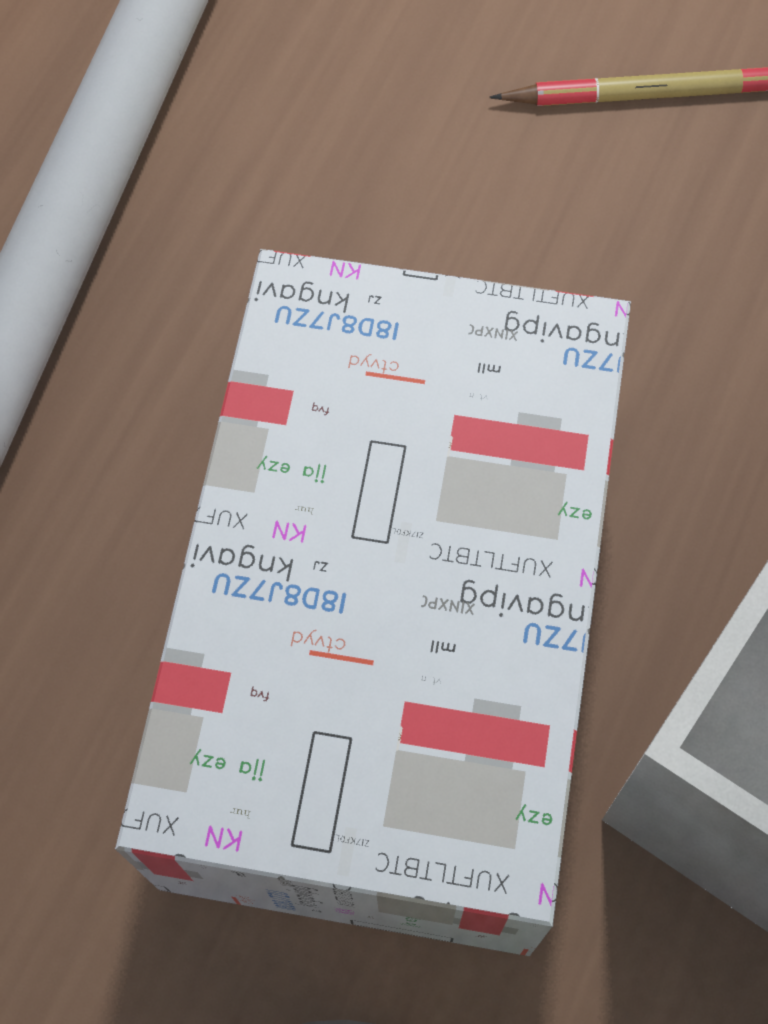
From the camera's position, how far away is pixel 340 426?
1.170 ft

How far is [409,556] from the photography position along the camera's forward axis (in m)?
0.343

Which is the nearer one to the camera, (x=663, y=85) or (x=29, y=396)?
(x=29, y=396)

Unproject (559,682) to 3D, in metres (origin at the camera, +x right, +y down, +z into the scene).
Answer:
(0.040, 0.039, 0.331)

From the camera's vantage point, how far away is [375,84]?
0.474 metres

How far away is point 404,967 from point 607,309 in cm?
17.4

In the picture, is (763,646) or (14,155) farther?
(14,155)

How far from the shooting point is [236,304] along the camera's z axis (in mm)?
443

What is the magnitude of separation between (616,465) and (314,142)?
0.145 metres

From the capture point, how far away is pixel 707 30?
0.481 m

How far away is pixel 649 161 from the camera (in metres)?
0.461

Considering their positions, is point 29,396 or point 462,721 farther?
point 29,396

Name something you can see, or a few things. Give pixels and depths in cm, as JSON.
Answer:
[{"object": "box", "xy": [386, 606], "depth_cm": 33.9}]

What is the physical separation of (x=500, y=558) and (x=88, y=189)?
0.594 feet

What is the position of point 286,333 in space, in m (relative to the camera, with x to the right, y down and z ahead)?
(-0.025, -0.045, 0.367)

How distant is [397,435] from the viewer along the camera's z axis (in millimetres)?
355

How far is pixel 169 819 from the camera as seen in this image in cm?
32.0

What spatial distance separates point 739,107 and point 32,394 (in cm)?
24.1
